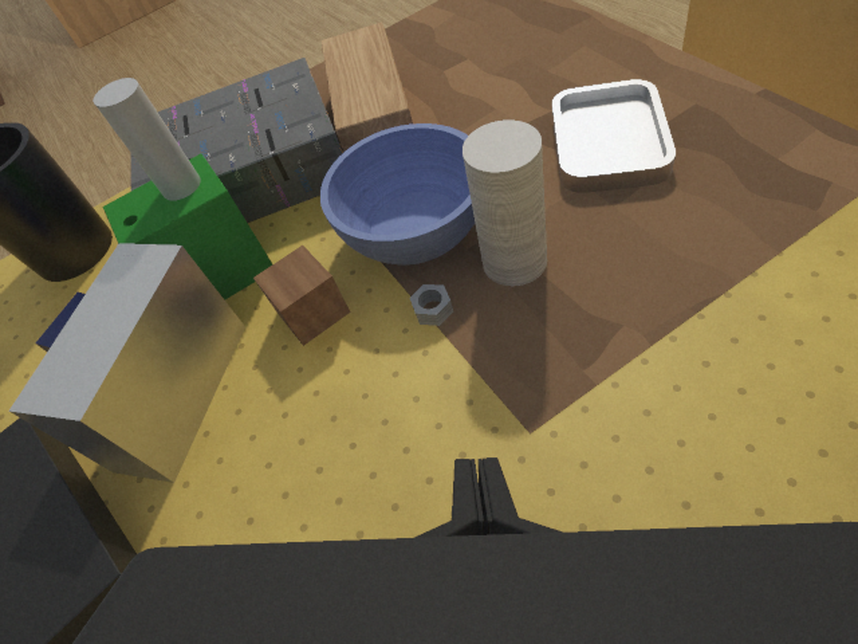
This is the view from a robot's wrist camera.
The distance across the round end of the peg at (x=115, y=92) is 2 centimetres.
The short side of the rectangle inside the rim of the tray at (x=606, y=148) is 5 centimetres.
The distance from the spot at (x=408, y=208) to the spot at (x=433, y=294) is 7 centimetres.
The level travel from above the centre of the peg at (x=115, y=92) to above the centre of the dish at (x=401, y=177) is 12 centimetres.
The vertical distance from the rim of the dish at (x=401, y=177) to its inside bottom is 4 centimetres.
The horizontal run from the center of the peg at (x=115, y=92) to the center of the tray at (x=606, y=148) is 24 centimetres.
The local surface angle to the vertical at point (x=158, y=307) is 0 deg.
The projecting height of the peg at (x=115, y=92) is 6 centimetres.
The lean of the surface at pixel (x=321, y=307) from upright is 0 deg.
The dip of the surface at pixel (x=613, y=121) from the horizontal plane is 0 deg.
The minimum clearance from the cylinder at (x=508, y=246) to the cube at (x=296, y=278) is 8 centimetres.
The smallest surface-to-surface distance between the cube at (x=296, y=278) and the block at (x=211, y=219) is 3 centimetres.
